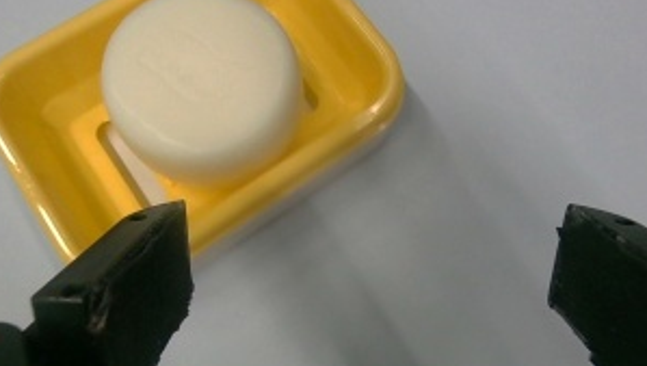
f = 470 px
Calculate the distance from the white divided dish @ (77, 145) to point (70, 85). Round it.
No white divided dish visible.
Straight-line distance, the round white soap bar @ (202, 79) to point (466, 295)? Round it.
13 centimetres.
Give the pixel coordinates of the yellow soap dish.
(18, 133)
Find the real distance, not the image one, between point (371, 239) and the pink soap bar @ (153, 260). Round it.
Not in the image.
